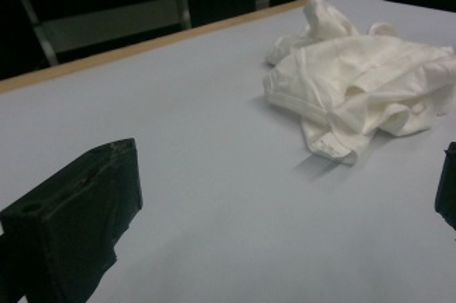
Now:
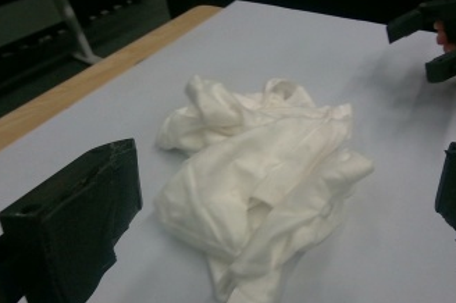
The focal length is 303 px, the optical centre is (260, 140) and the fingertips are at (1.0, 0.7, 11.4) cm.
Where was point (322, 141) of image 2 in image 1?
[423, 56]
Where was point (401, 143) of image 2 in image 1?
out of view
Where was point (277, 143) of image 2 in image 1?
[379, 53]
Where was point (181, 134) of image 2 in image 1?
[292, 44]
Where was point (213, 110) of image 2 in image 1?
[327, 19]
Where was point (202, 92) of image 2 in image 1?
[320, 4]
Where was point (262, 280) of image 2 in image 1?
[352, 137]
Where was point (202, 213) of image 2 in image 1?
[308, 81]
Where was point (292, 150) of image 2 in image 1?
[393, 59]
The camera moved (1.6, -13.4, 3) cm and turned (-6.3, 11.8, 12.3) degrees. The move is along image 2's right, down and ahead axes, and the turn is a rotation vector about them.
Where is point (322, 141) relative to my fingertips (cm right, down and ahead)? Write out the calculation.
Same point in image 1: (423, 56)
Lens distortion: small
With the camera's turn undone = (423, 56) rotated by (6.3, -11.8, -12.3) degrees = (331, 2)
Parallax in y = 2 - 141 = -139 px
Pixels from centre = 2 - 140 = -138 px
Depth = (focal length × move down - pixels from centre × move ahead) / parallax = (303 × (-13.4) - (-138) × 3) / (-139) = (-4060.2 - (-414)) / (-139) = -3646.2 / (-139) = 26.2 cm
Right of the camera = (x - centre x) × depth / focal length = (322 - 260) × 26.2 / 303 = 5.4 cm
Down from the camera = (y - centre y) × depth / focal length = (141 - 140) × 26.2 / 303 = 0.1 cm
From the fingertips = (right, down, depth) - fingertips = (5.4, 0.1, 26.2) - (1.0, 0.7, 11.4) = (4.4, -0.6, 14.8) cm
Between the fingers? no
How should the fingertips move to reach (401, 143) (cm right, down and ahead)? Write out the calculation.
Same point in image 1: out of view, so can't triangulate
Depth by eye ≈ 31.2 cm
Right of the camera = (x - centre x) × depth / focal length = (401 - 260) × 31.2 / 303 = 14.5 cm
Down from the camera = (y - centre y) × depth / focal length = (143 - 140) × 31.2 / 303 = 0.3 cm
From the fingertips = (right, down, depth) - fingertips = (14.5, 0.3, 31.2) - (1.0, 0.7, 11.4) = (13.5, -0.4, 19.8) cm
Between the fingers? no
